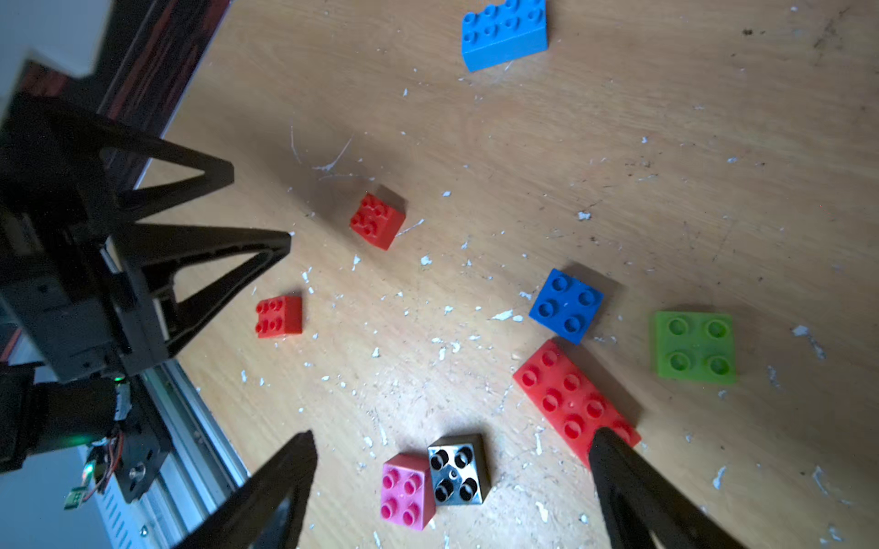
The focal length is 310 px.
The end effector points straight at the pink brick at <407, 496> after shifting 2.4 centimeters left and 11.8 centimeters down.
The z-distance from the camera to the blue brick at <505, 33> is 23.0 centimeters.
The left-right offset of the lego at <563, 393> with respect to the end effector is 6.6 centimeters right.
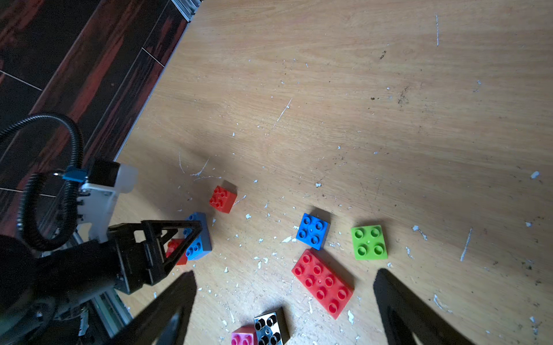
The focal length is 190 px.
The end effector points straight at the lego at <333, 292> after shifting 5.6 centimeters right and 11.2 centimeters down.
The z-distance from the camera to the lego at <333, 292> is 20.6 centimeters.
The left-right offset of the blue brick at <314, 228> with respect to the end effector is 4.1 centimeters right.
